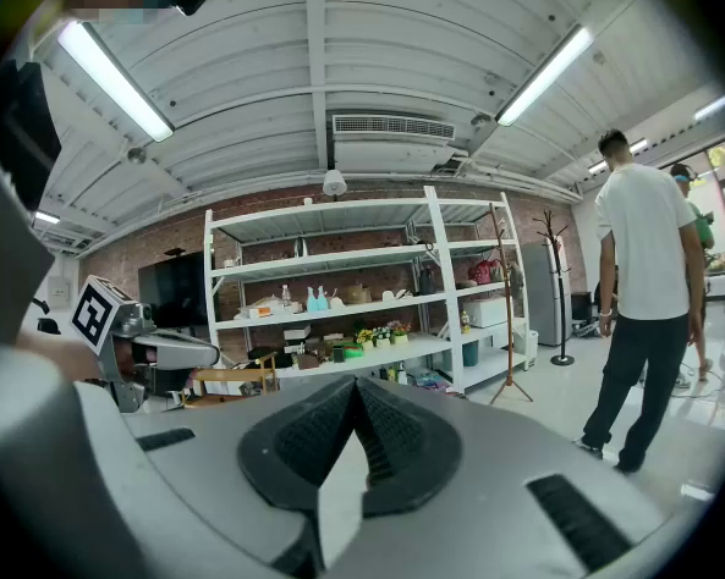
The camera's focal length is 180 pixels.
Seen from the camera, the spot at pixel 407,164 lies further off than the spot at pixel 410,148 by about 0.27 m.
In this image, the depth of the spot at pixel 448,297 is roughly 1.46 m.
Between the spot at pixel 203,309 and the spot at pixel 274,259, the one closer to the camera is the spot at pixel 203,309.
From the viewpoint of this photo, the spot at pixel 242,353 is 1.77 m away.
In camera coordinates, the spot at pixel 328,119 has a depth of 1.44 m.
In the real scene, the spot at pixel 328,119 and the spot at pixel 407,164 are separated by 1.01 m, point to point.
